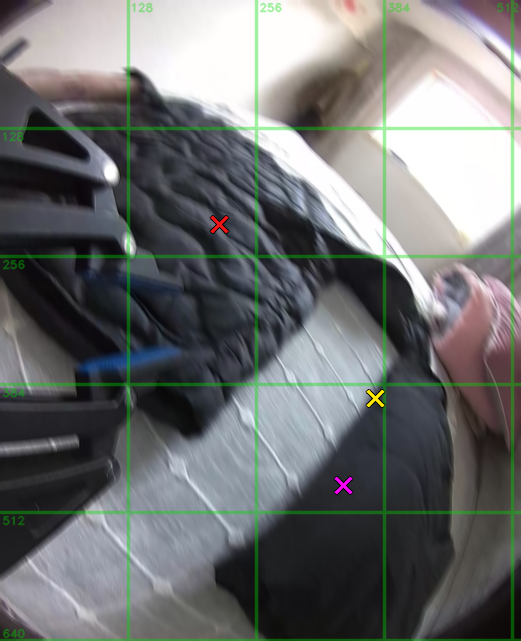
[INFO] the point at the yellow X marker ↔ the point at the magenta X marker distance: 15.5 cm.
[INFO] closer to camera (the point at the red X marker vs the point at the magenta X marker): The point at the magenta X marker.
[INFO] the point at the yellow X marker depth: 27.5 cm.
